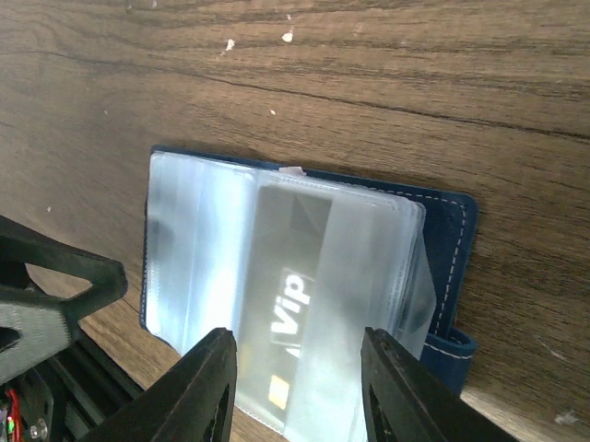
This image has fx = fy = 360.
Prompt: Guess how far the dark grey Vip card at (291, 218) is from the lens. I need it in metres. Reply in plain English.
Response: The distance from the camera to the dark grey Vip card at (291, 218) is 0.132 m.

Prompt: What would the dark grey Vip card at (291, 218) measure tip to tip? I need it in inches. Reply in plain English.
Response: The true length of the dark grey Vip card at (291, 218), not its pixel size, is 3.3 in.

